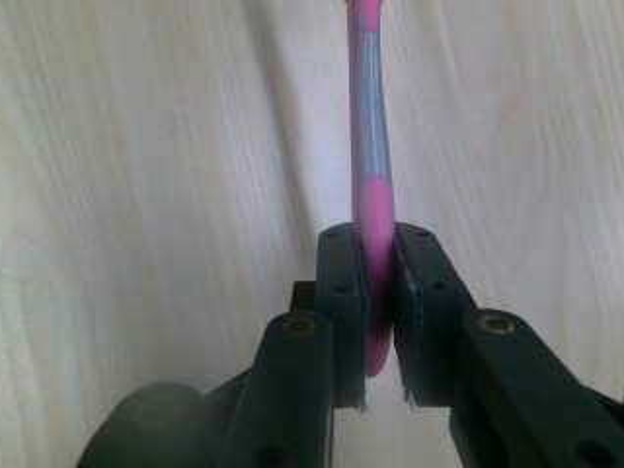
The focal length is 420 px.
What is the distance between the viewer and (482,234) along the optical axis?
15.8cm

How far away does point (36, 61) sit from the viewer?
14.0 centimetres

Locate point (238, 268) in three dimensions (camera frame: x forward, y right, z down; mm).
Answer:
(146, -25, 12)

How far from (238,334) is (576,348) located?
131mm

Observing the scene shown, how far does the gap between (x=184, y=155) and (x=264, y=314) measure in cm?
6.1

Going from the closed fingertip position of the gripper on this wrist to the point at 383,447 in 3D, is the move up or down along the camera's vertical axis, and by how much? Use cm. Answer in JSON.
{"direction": "down", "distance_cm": 6.8}

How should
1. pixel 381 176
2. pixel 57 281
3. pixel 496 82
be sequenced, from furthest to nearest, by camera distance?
1. pixel 496 82
2. pixel 57 281
3. pixel 381 176

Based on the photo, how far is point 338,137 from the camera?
0.500 feet

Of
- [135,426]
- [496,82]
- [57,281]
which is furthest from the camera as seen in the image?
[496,82]

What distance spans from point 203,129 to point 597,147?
15.5 cm

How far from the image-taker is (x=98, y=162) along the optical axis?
0.141 meters

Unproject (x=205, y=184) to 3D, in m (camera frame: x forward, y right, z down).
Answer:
(0.146, -0.036, -0.017)

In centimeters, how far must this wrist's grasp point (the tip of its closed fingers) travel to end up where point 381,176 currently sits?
3.5

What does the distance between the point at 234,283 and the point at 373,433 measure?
0.073 meters

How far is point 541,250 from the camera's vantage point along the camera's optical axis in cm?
16.1

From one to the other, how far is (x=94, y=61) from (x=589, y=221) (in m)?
0.192

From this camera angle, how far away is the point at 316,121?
5.97 inches

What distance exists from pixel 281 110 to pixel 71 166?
0.071m

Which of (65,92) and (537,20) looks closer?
(65,92)

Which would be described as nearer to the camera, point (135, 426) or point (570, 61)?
point (135, 426)

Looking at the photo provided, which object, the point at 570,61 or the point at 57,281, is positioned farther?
the point at 570,61

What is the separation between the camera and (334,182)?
0.152 metres

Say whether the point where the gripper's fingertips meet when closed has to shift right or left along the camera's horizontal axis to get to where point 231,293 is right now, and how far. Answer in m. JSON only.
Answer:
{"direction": "left", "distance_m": 0.043}

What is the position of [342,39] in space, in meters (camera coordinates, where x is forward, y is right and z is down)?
(0.154, 0.011, -0.071)

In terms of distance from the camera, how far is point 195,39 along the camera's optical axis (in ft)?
0.483

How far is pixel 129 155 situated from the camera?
14.3 centimetres

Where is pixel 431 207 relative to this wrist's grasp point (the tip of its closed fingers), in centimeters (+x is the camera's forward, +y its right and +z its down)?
(4.4, 3.0, -1.8)
